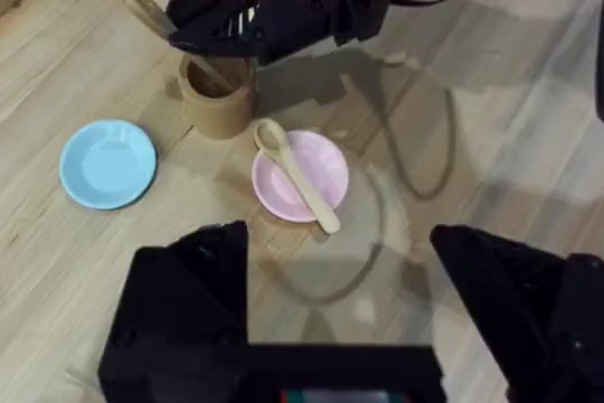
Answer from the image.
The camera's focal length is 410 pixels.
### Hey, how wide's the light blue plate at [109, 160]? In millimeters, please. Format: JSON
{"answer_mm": 79}

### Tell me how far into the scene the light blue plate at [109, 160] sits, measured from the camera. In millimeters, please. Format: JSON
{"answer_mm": 344}

